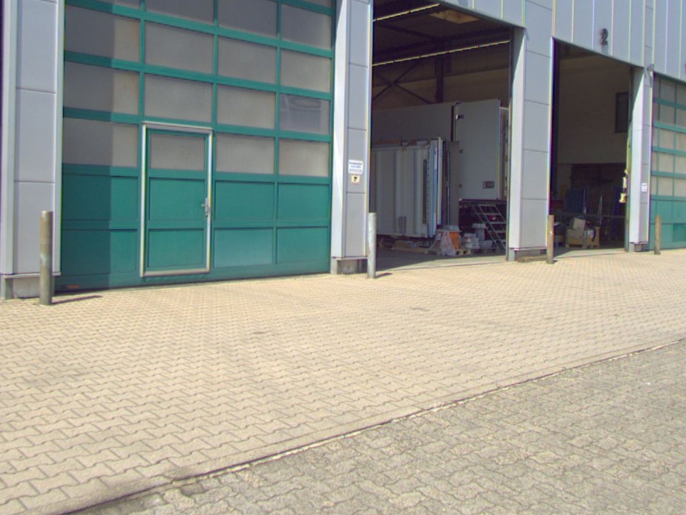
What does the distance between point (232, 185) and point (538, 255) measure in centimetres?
804

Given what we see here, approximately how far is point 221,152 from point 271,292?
2130mm

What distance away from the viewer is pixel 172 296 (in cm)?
836

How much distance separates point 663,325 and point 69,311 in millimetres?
6766

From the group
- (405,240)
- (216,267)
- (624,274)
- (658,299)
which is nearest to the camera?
(216,267)

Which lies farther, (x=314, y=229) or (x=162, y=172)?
(x=314, y=229)

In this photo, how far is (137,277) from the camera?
352 inches

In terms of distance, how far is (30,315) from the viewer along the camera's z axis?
6801mm

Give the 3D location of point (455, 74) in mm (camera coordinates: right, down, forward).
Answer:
(4810, -7615, 30712)

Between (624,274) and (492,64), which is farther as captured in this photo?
(492,64)

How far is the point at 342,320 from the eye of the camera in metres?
7.59

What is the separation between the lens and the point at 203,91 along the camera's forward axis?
944cm

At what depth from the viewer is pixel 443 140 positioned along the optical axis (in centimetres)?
1901

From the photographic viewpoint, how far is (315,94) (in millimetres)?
10997

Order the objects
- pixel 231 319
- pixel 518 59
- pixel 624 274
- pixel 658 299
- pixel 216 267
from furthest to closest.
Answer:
pixel 518 59 → pixel 624 274 → pixel 658 299 → pixel 216 267 → pixel 231 319

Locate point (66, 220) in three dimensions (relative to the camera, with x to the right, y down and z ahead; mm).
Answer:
(-3331, -417, 8157)

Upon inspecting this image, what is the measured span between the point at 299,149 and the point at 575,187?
18.3 m

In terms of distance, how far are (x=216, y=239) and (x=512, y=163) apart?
7.80m

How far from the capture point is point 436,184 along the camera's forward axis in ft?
56.3

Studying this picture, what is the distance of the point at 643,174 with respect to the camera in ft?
63.4

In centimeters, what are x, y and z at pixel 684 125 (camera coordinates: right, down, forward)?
(997, -376, 2173)

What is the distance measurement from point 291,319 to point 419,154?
412 inches

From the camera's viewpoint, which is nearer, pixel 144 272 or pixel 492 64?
pixel 144 272
